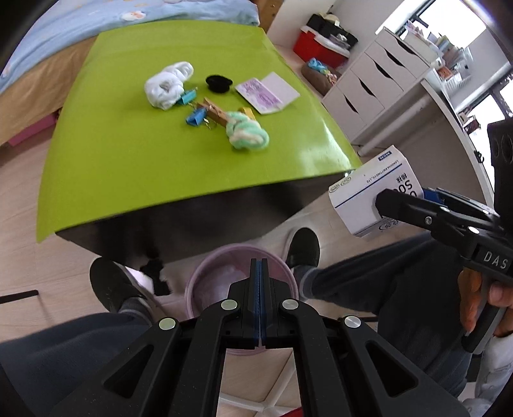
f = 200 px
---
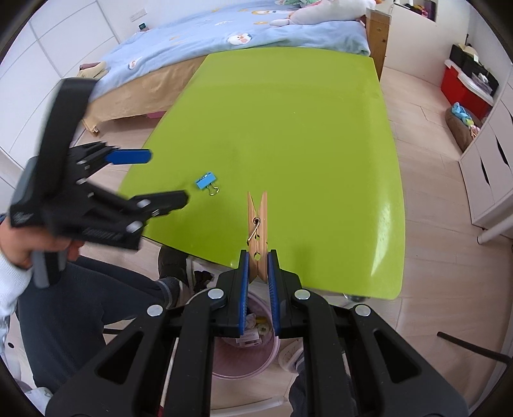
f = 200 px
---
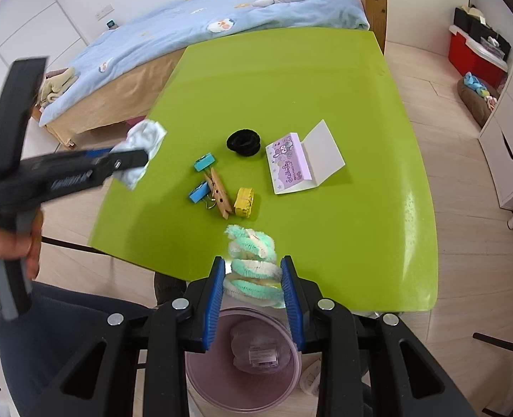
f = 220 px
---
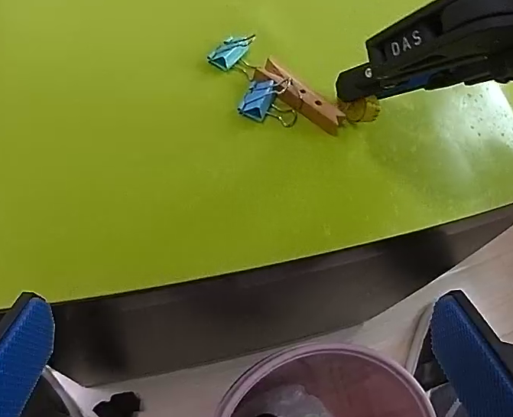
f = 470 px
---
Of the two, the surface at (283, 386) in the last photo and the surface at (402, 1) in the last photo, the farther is the surface at (283, 386) in the last photo.
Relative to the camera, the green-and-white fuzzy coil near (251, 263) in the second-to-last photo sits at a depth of 12 centimeters.
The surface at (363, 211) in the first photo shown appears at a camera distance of 13 centimeters.
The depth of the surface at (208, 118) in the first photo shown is 21 centimeters.
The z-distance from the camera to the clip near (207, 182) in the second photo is 25 centimeters.
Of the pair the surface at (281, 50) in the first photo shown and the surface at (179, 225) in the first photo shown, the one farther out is the surface at (281, 50) in the first photo shown.
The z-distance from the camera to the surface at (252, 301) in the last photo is 30 centimeters.
